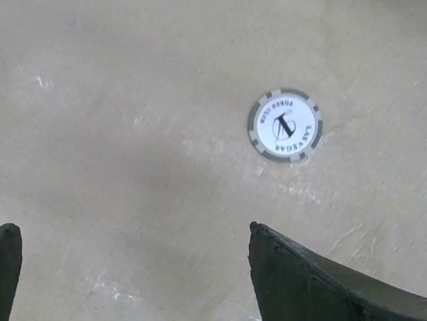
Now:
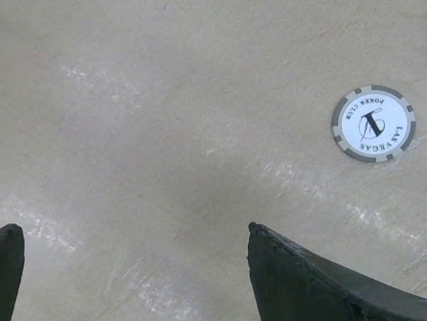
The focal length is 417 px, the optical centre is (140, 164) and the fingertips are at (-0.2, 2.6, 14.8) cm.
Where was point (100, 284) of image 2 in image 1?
[40, 308]
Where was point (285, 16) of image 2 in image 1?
[195, 25]
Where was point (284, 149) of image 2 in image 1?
[207, 156]
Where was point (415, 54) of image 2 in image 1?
[316, 56]
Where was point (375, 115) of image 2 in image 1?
[286, 117]
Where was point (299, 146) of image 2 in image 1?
[221, 150]
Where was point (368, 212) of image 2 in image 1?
[287, 208]
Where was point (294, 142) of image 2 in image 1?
[216, 147]
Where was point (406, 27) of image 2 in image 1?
[306, 30]
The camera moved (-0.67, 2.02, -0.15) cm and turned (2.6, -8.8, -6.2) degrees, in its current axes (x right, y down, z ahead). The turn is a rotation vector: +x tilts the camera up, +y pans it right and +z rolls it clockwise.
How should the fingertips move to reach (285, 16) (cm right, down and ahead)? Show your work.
Match in image 1: (195, 25)
Lens distortion: small
With the camera's turn undone = (195, 25) rotated by (-2.6, 8.8, 6.2) degrees = (275, 52)
Parallax in y = 52 - 16 = 36 px
Pixels from centre = 52 - 164 = -112 px
Depth = (focal length * move down - pixels from centre * move ahead) / parallax = (417 * 2.02 - (-112) * (-0.15)) / 36 = (842.34 - 16.8) / 36 = 825.54 / 36 = 22.9 cm
Right of the camera = (x - centre x) * depth / focal length = (285 - 140) * 22.9 / 417 = 8.0 cm
Down from the camera = (y - centre y) * depth / focal length = (16 - 164) * 22.9 / 417 = -8.1 cm
Offset = (right, down, depth) - fingertips = (8.0, -8.1, 22.9) - (-0.2, 2.6, 14.8) = (8.2, -10.7, 8.1) cm
Between the fingers? no
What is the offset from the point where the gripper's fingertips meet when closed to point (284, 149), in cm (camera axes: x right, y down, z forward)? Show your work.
Match in image 1: (207, 156)
Lens distortion: small
With the camera's turn undone = (207, 156) rotated by (-2.6, 8.8, 6.2) degrees = (274, 186)
Parallax in y = 186 - 149 = 37 px
Pixels from centre = 186 - 164 = 22 px
Depth = (focal length * move down - pixels from centre * move ahead) / parallax = (417 * 2.02 - 22 * (-0.15)) / 37 = (842.34 - (-3.3)) / 37 = 845.64 / 37 = 22.9 cm
Right of the camera = (x - centre x) * depth / focal length = (284 - 140) * 22.9 / 417 = 7.9 cm
Down from the camera = (y - centre y) * depth / focal length = (149 - 164) * 22.9 / 417 = -0.8 cm
Offset = (right, down, depth) - fingertips = (7.9, -0.8, 22.9) - (-0.2, 2.6, 14.8) = (8.1, -3.4, 8.1) cm
Between the fingers? no
